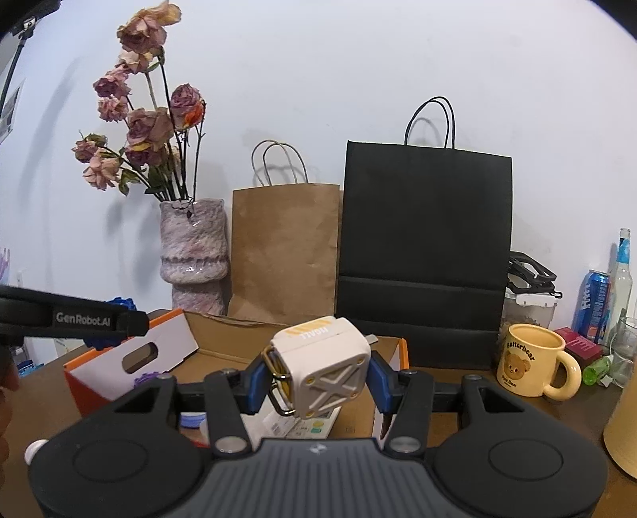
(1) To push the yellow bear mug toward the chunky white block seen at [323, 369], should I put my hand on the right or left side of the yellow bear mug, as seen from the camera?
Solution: right
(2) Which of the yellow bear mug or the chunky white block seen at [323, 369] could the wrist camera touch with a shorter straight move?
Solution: the chunky white block
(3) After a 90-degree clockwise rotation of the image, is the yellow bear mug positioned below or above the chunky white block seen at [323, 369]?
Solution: below
